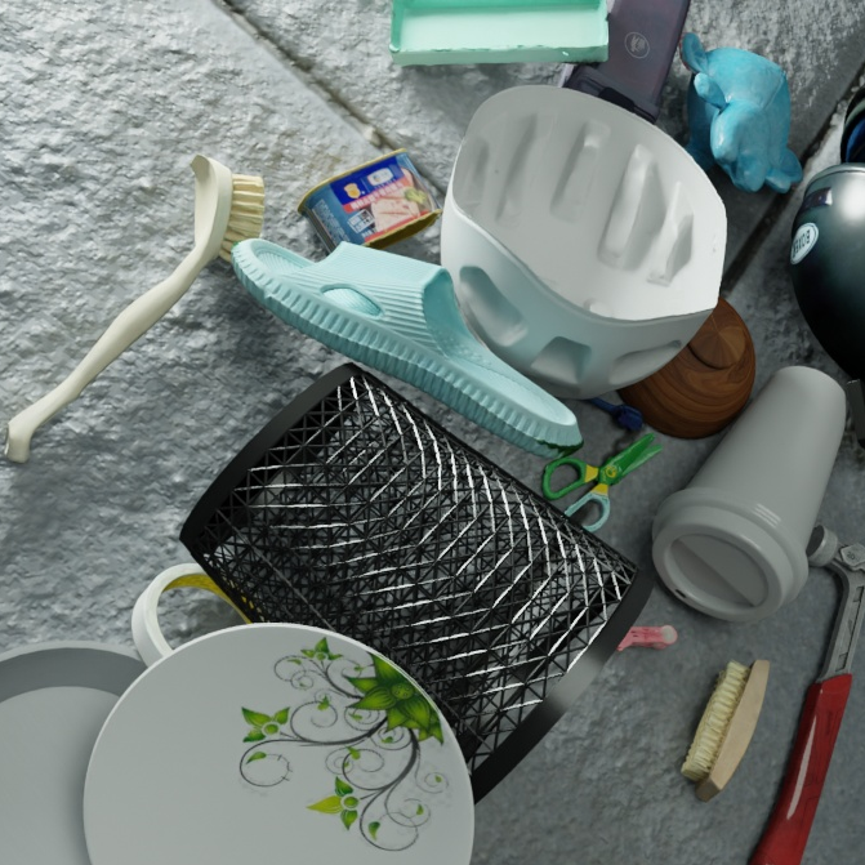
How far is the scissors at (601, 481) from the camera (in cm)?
99.0
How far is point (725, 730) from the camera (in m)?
0.933
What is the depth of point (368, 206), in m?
0.904
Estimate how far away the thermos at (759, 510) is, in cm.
100.3
